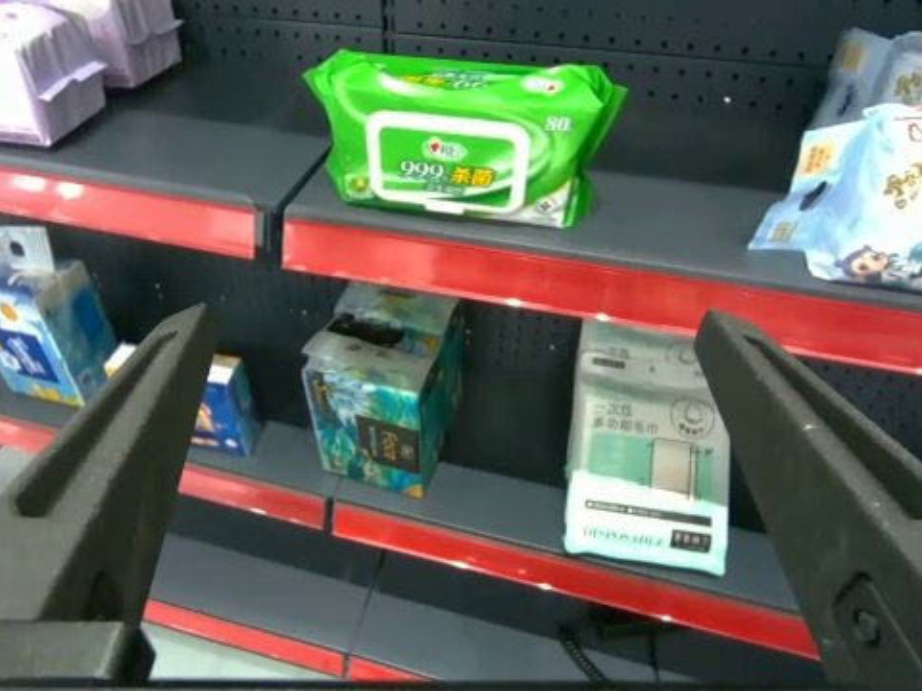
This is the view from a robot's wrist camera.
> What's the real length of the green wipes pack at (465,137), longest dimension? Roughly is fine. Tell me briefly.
Looks like 18 centimetres.
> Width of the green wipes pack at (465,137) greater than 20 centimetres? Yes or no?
No
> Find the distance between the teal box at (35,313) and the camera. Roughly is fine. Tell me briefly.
Approximately 72 centimetres.
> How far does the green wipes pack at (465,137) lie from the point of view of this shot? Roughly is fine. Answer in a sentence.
The green wipes pack at (465,137) sits about 43 centimetres away.
